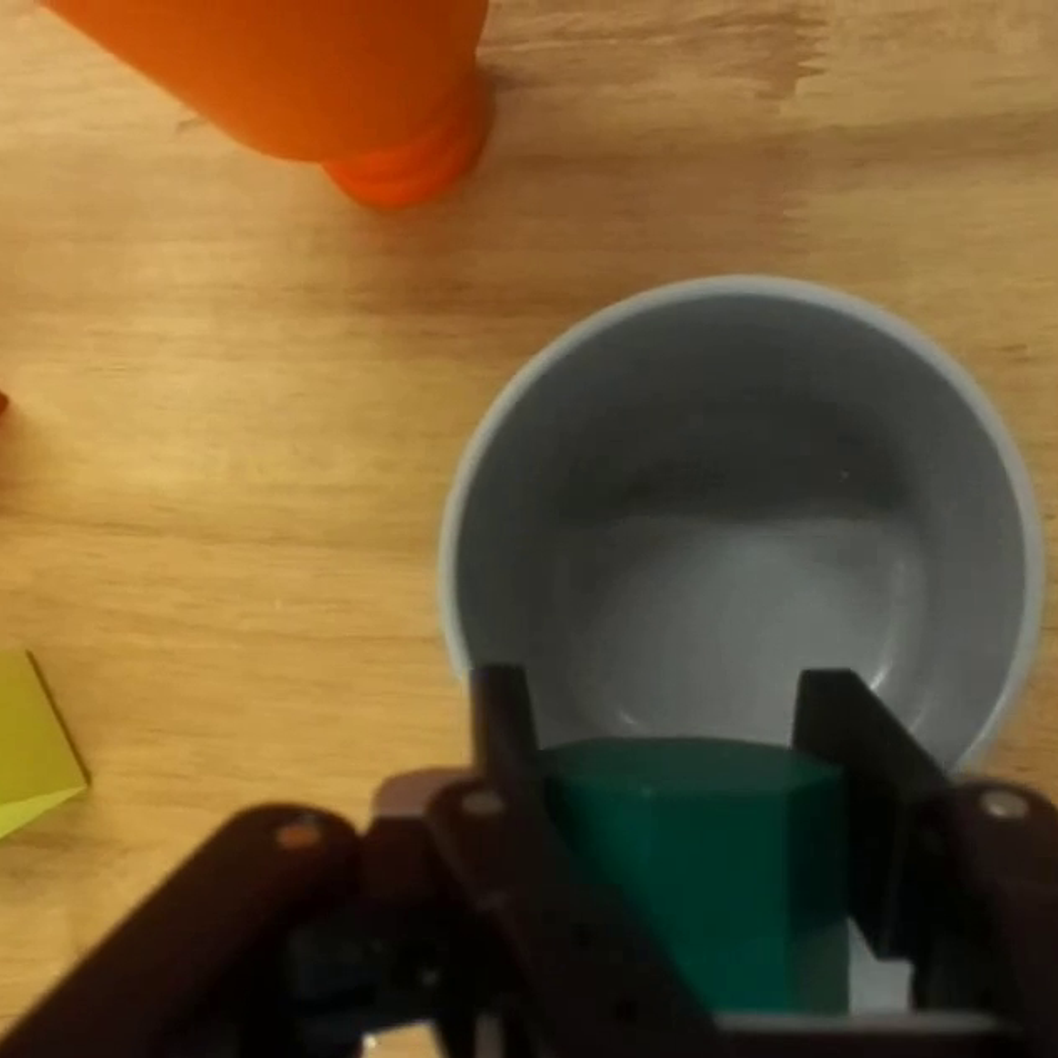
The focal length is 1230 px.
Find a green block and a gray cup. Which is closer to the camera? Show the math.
Green block: pixel (698, 822), depth: about 13.6 cm
Gray cup: pixel (744, 513), depth: about 23.5 cm
Comparison: 13.6 < 23.5
Closer to the camera: green block
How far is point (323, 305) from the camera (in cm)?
26.0
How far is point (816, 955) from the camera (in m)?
0.139
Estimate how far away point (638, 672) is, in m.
0.238
